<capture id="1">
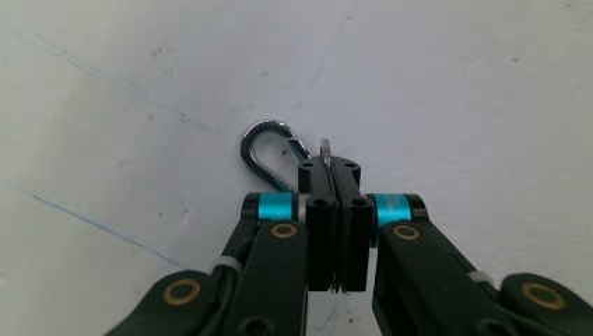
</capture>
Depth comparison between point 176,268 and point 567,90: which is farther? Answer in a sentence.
Between point 567,90 and point 176,268, the one that lies farther from the camera is point 567,90.
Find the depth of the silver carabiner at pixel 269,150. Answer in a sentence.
The camera is separated from the silver carabiner at pixel 269,150 by 5.0 in.
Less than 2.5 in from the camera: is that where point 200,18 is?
no
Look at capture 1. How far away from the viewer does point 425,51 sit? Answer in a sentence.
Measured from the camera, point 425,51 is 5.3 in away.
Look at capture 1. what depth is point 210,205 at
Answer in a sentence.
The depth of point 210,205 is 4.9 in.
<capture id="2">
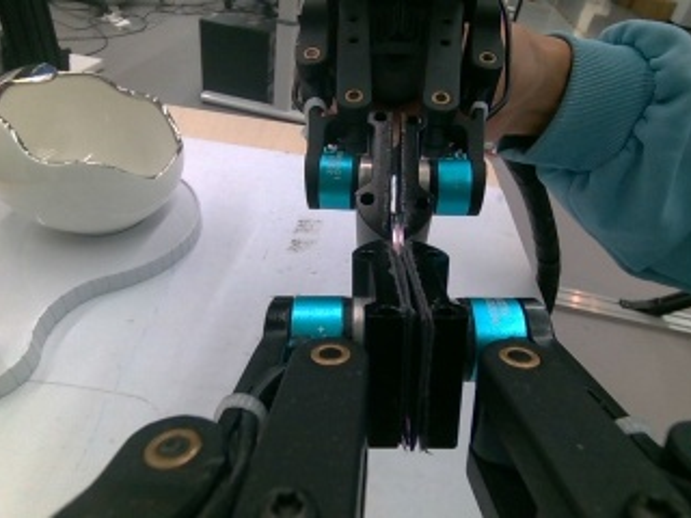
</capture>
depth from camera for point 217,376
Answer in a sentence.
Seen from the camera, point 217,376 lies at a depth of 11.8 in.
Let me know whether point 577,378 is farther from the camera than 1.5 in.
yes
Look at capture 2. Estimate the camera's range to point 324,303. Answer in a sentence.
The range from the camera to point 324,303 is 3.6 in.
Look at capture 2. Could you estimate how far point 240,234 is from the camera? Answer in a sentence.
Looking through the camera, point 240,234 is about 16.2 in away.
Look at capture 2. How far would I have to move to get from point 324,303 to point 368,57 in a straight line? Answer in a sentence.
The real-world distance between point 324,303 and point 368,57 is approximately 3.8 in.
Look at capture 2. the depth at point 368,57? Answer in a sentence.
The camera depth at point 368,57 is 6.0 in.
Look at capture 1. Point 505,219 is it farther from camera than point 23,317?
yes
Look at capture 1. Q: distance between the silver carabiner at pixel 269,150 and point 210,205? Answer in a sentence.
The real-world distance between the silver carabiner at pixel 269,150 and point 210,205 is approximately 1.3 in.
